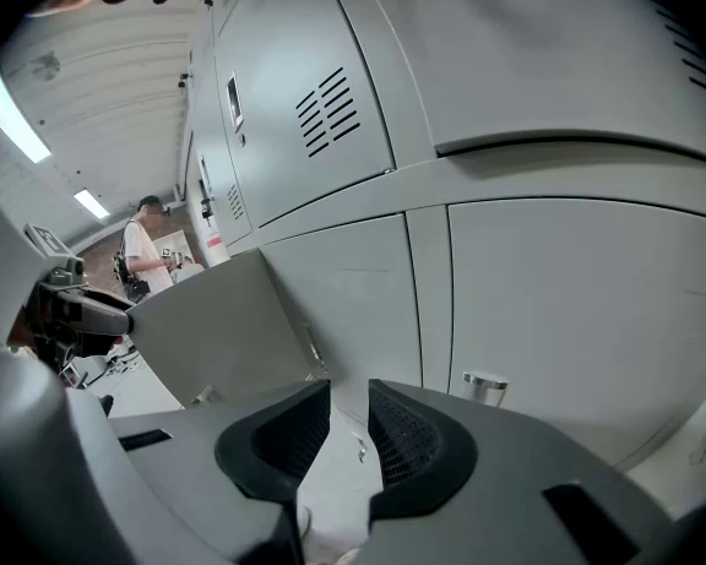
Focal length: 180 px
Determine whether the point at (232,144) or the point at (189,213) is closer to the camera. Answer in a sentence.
When the point at (232,144) and the point at (189,213) are compared by distance to the camera, the closer is the point at (232,144).

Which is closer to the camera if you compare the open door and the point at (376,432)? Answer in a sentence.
Between the open door and the point at (376,432), the one more in the foreground is the point at (376,432).

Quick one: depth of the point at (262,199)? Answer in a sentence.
Seen from the camera, the point at (262,199) lies at a depth of 25.2 cm.

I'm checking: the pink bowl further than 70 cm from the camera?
I don't see the pink bowl anywhere in the frame.

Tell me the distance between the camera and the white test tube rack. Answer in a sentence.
I don't see the white test tube rack anywhere in the frame.

